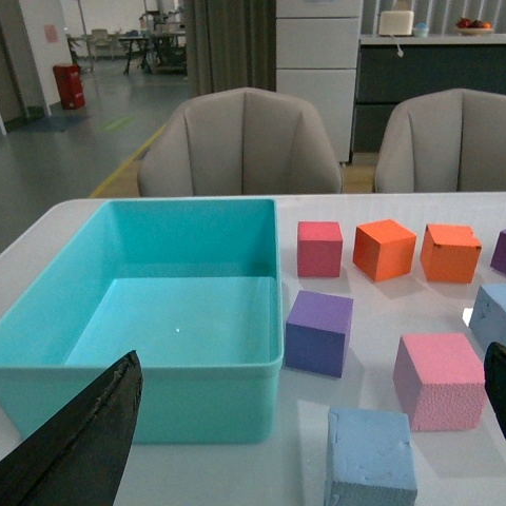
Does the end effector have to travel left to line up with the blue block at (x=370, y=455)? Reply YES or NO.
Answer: NO
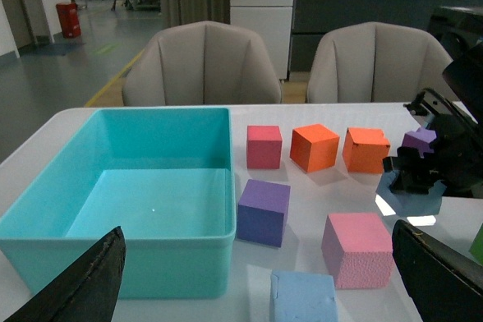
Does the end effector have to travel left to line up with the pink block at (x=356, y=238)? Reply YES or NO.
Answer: NO
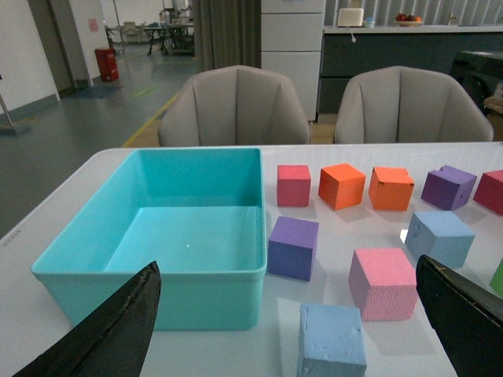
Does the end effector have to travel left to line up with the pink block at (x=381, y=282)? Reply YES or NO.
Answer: NO
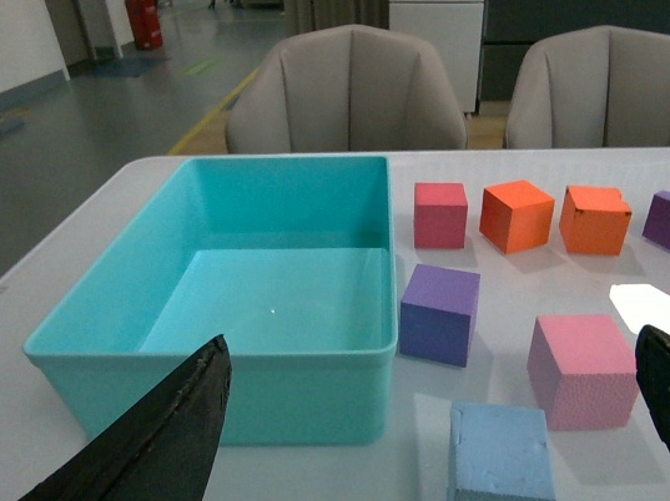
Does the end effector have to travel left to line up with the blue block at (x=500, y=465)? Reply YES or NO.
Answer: NO
